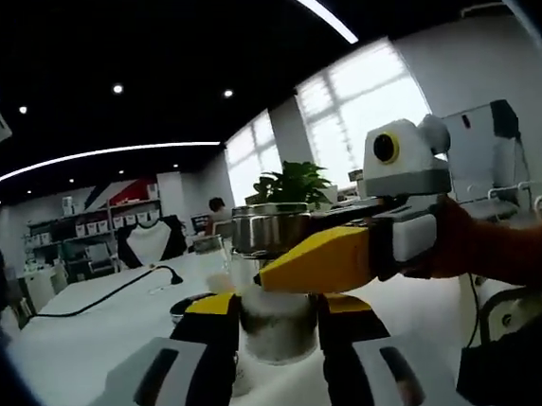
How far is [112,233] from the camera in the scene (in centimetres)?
345.0

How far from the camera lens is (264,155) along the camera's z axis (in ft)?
11.645

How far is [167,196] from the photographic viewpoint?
4721mm

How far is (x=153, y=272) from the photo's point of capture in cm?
68.6

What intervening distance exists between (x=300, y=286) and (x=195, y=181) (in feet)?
18.968

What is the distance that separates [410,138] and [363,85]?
8.516 feet

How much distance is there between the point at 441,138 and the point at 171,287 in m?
0.597

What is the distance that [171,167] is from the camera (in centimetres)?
501.7

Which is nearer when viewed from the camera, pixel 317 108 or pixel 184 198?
pixel 317 108

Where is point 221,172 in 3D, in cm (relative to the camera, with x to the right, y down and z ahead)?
(-121.8, -74.1, 474.3)

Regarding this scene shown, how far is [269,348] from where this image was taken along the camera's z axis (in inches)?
3.48

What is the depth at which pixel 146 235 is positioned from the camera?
3.432ft

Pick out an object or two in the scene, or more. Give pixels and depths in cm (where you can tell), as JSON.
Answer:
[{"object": "black cable", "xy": [113, 293]}, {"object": "green potted plant", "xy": [293, 182], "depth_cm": 95.5}]

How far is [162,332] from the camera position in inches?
8.62

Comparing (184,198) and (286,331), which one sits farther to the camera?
(184,198)

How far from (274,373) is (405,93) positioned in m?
2.552

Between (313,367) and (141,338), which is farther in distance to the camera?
(141,338)

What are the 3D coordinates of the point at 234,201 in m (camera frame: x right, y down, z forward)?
(-0.832, -0.045, 4.503)
